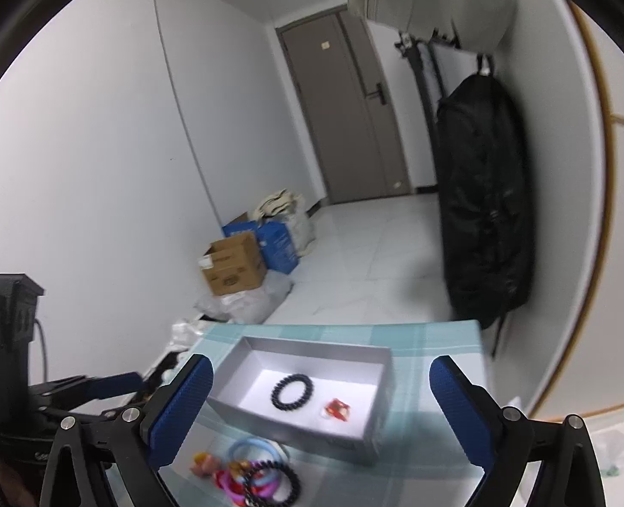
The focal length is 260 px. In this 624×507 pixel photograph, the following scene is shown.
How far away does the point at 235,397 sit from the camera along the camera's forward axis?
27.5 centimetres

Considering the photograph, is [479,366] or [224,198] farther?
[224,198]

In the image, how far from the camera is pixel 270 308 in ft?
3.96

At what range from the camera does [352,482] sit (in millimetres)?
160

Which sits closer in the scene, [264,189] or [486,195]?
[486,195]

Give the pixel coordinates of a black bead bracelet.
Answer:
(292, 392)

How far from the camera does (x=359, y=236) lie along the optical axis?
5.864 ft

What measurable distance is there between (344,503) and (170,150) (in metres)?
1.44

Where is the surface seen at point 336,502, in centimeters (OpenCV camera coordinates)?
(1.8, 20.6, 14.5)

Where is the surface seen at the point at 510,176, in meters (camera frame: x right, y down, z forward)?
(0.282, -0.120, 0.290)

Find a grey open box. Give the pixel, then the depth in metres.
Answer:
[371,437], 0.165 metres

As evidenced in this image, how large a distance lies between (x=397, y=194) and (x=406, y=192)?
0.10m

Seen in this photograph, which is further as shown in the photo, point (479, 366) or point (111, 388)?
point (479, 366)

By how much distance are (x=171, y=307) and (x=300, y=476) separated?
1.12 metres

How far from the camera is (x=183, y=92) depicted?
46.01 inches

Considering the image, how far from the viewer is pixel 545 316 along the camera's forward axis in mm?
287

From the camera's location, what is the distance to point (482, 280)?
1.235 feet

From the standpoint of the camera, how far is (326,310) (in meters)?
1.14

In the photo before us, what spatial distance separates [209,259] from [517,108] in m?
1.23
